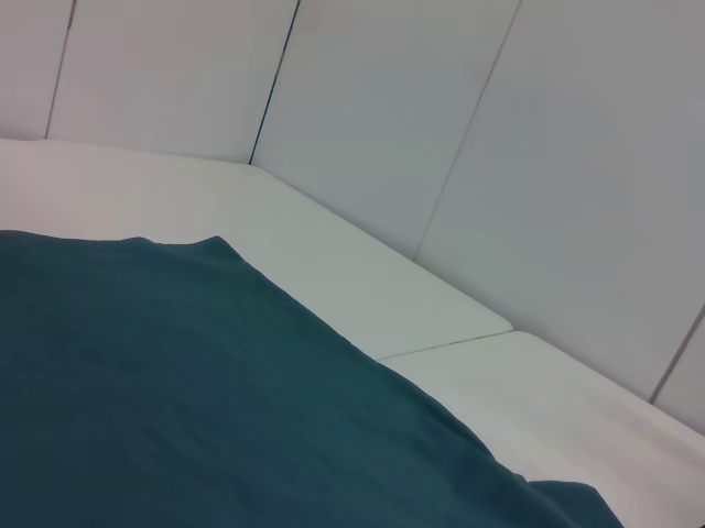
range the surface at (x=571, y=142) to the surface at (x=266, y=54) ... 20.6 inches
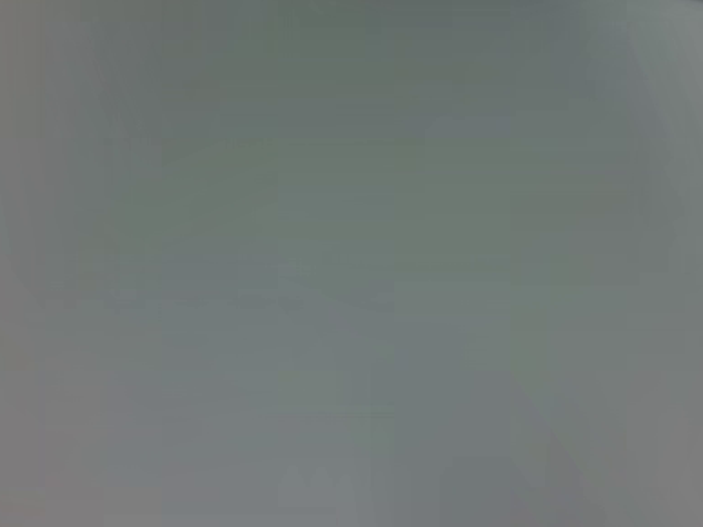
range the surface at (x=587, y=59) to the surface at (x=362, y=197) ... 10.2 inches
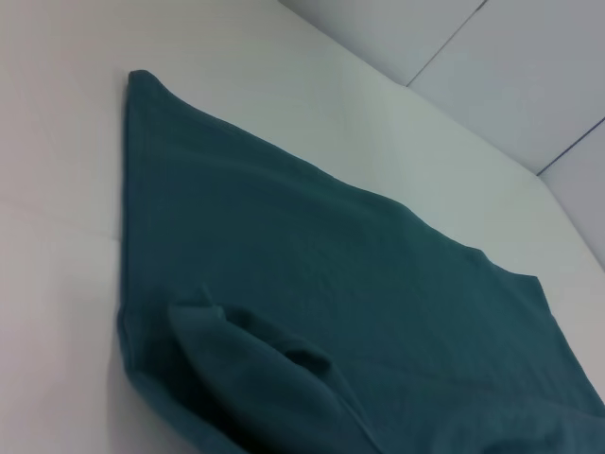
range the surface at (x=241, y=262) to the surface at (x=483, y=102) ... 29.3 inches
